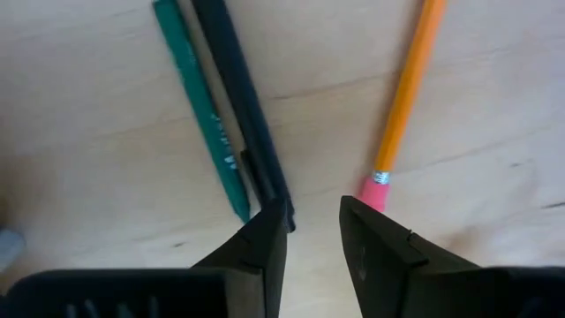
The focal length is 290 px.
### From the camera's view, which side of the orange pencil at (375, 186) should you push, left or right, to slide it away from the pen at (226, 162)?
left

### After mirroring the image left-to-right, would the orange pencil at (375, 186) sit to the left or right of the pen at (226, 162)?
left

